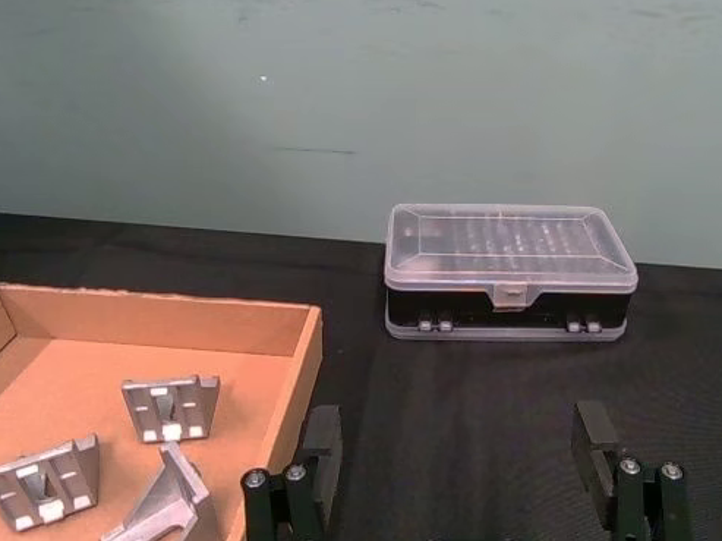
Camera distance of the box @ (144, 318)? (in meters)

0.346 m

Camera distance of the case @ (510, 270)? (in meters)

0.356 m

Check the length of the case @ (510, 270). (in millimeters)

156 mm

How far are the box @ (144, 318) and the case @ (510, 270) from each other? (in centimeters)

22.4 cm

